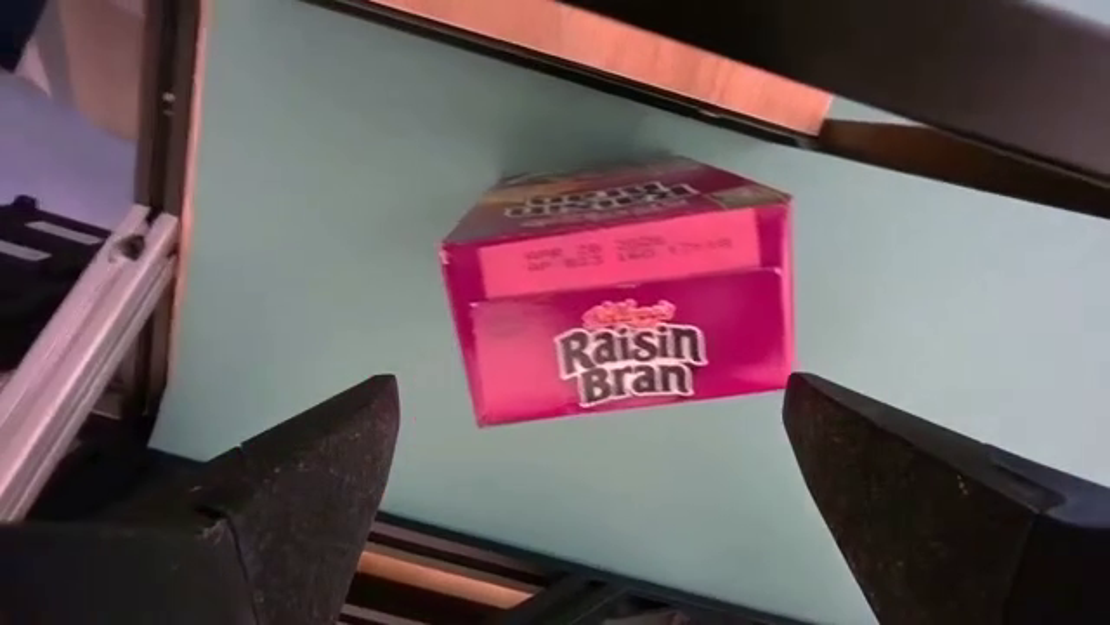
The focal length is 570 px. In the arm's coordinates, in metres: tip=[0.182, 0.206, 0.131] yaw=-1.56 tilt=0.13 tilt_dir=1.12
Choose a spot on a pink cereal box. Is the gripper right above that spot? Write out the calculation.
Pink cereal box: at (620, 313)
Going straight down, the gripper lands at: (610, 380)
Gap right in the picture: about 0.002 m
Gap up in the picture: about 0.015 m
Picture right, in the arm's axes = (cos(yaw), sin(yaw)) = (cos(-1.56), sin(-1.56)) = (0.011, -1.000)
Picture up, in the arm's axes = (-sin(yaw), cos(yaw)) = (1.000, 0.011)
Move = gap right * picture right + gap up * picture up = 0.002 * (0.011, -1.000) + 0.015 * (1.000, 0.011) = (0.015, -0.002) m
Goal = tip + move = (0.182, 0.206) + (0.015, -0.002) = (0.197, 0.204) m
Distance to move = sqrt(0.015^2 + (-0.002)^2) = 0.015 m
Lined up (within 0.02 m)? 0.015 < 0.02, so yes
